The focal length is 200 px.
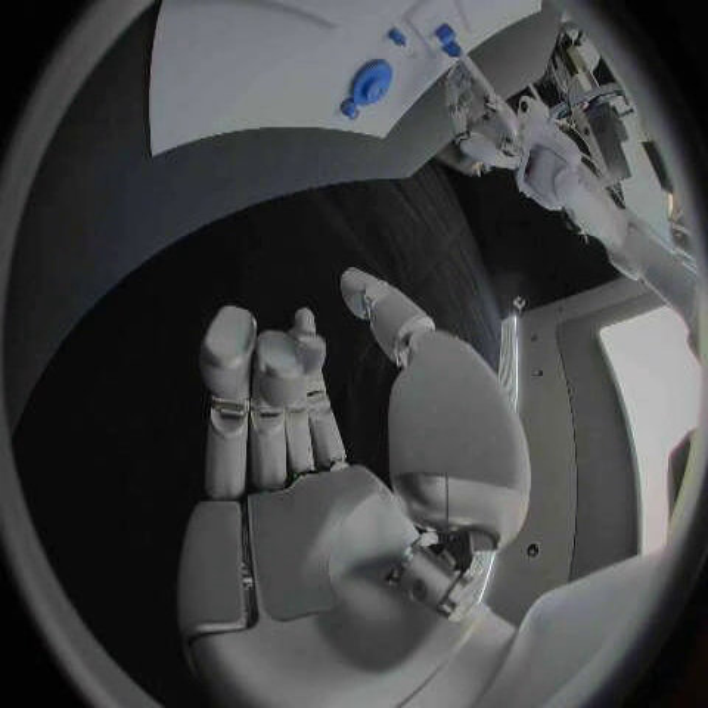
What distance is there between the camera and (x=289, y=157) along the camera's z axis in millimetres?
231

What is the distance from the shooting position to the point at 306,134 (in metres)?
0.209

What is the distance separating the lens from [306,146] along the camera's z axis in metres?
0.232

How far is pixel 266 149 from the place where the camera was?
18.9 centimetres

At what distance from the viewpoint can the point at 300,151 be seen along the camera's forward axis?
0.233 meters

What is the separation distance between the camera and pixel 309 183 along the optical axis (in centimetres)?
33.4

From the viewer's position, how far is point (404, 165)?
0.550 meters

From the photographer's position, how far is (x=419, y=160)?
55.9cm

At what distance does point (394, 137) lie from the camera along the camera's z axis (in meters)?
0.345
